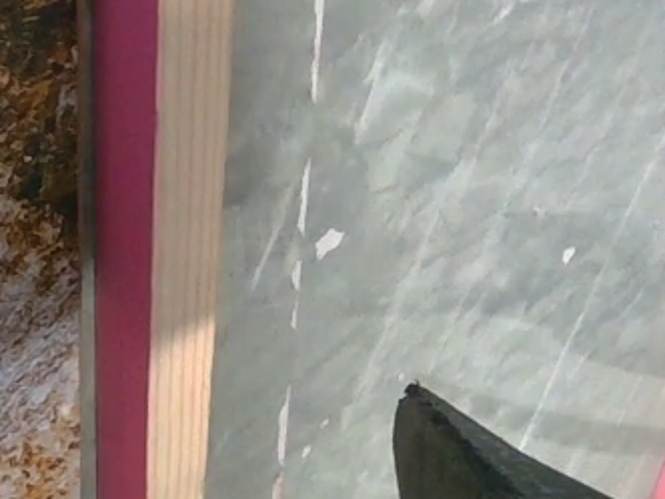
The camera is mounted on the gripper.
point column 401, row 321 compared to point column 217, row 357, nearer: point column 217, row 357
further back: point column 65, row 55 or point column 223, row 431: point column 223, row 431
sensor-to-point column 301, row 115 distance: 18.1 cm
